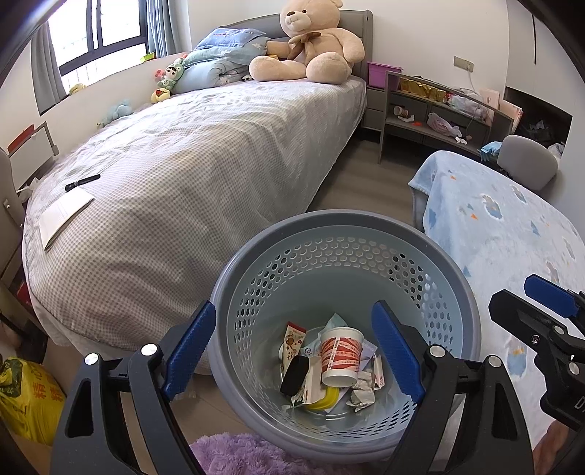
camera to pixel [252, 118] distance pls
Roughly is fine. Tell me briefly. 18 inches or so.
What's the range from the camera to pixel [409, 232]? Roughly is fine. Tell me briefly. It's roughly 10 inches from the lens.
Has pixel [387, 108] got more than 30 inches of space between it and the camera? yes
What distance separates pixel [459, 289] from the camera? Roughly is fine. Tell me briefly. I'd estimate 7 inches.
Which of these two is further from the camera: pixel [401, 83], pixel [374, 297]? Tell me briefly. Pixel [401, 83].
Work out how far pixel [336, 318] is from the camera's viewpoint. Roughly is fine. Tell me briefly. Looks like 16 inches.
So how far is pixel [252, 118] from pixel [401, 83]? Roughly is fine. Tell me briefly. It comes to 58 inches.
